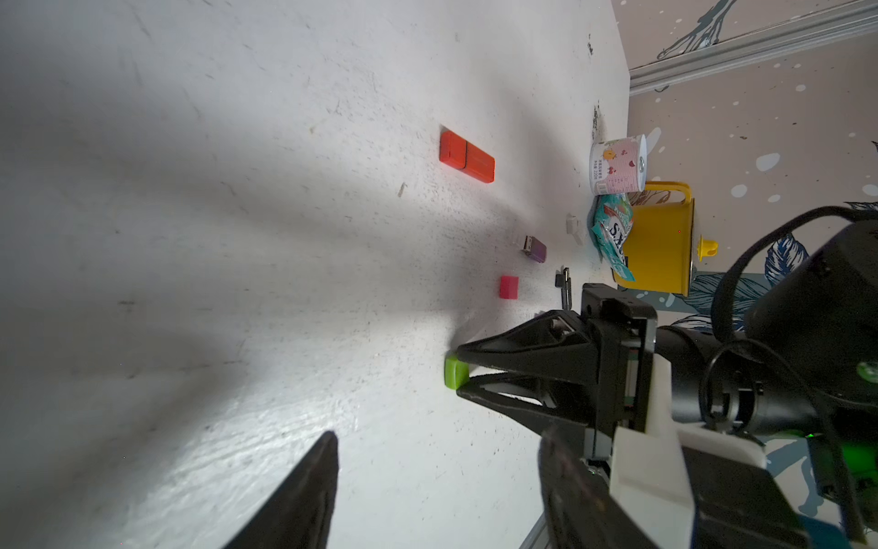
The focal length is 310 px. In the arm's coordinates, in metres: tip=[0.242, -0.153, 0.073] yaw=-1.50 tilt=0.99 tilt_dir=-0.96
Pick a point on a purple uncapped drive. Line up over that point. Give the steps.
Purple uncapped drive: at (536, 248)
Where the gripper would land: (325, 393)
Error right in the image ≈ 0.213 m
Error up in the image ≈ 0.063 m
Image right, in the arm's axes = (cos(yaw), sin(yaw)) = (cos(-1.50), sin(-1.50)) = (0.071, -0.997)
Image up, in the arm's axes = (-sin(yaw), cos(yaw)) = (0.997, 0.071)
Move = error right * image right + error up * image up = 0.213 * (0.071, -0.997) + 0.063 * (0.997, 0.071) = (0.078, -0.208) m
Goal = tip + move = (0.242, -0.153) + (0.078, -0.208) = (0.320, -0.361) m
Distance to move = sqrt(0.078^2 + (-0.208)^2) = 0.222 m
Lined up before the move (within 0.02 m)? 0.222 >= 0.02, so no
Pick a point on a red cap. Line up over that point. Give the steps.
Red cap: at (508, 287)
Where the gripper would land: (325, 393)
Error right in the image ≈ 0.157 m
Error up in the image ≈ 0.033 m
Image right, in the arm's axes = (cos(yaw), sin(yaw)) = (cos(-1.50), sin(-1.50)) = (0.071, -0.997)
Image up, in the arm's axes = (-sin(yaw), cos(yaw)) = (0.997, 0.071)
Move = error right * image right + error up * image up = 0.157 * (0.071, -0.997) + 0.033 * (0.997, 0.071) = (0.044, -0.154) m
Goal = tip + move = (0.242, -0.153) + (0.044, -0.154) = (0.286, -0.307) m
Distance to move = sqrt(0.044^2 + (-0.154)^2) = 0.160 m
Lined up before the move (within 0.02 m)? 0.160 >= 0.02, so no
